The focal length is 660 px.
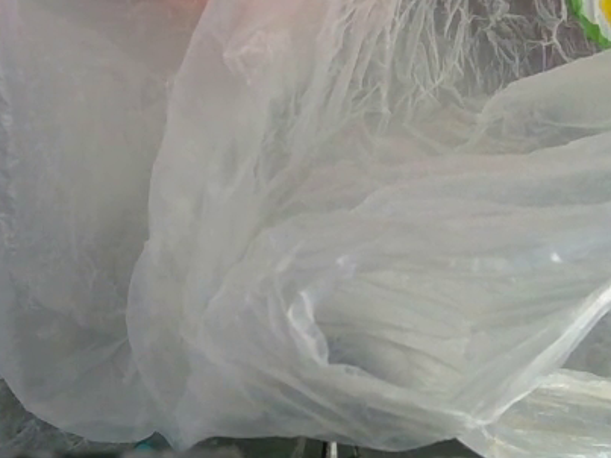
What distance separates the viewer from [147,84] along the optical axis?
0.547 feet

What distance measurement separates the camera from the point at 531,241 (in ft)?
0.434

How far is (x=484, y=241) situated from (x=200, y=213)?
60 mm

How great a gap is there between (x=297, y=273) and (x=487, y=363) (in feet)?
0.147

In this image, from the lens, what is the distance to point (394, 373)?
13.0 cm

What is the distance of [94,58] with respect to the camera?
6.45 inches

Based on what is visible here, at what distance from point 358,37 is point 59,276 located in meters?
0.095

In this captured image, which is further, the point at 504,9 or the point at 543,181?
the point at 504,9

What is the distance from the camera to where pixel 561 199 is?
133 millimetres

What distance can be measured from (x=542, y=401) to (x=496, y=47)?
10.2 cm

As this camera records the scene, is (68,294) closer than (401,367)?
No

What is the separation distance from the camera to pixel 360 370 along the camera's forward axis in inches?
4.57

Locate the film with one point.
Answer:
(419, 240)

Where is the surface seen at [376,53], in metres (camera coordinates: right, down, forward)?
(0.019, -0.046, 0.173)

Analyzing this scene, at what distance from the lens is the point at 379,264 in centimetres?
13.0

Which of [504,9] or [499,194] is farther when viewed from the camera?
[504,9]

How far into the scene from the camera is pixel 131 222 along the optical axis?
16.2 cm

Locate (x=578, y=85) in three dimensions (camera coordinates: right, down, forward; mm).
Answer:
(60, -32, 143)
